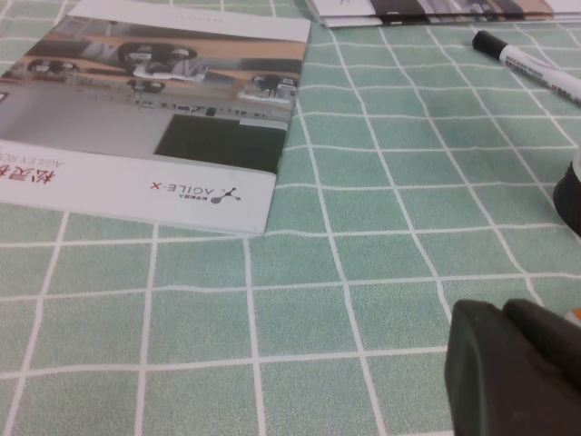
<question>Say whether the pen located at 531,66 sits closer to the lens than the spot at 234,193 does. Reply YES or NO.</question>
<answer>NO</answer>
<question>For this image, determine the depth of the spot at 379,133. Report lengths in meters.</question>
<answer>Estimated at 0.39 m.</answer>
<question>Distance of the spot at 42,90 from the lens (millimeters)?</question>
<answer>About 397 mm.</answer>
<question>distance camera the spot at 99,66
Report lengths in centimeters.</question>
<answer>I'd estimate 43 cm.</answer>
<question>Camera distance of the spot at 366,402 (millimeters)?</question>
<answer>Somewhere near 235 mm.</answer>
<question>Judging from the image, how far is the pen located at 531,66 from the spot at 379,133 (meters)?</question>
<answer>Roughly 0.17 m in a straight line.</answer>
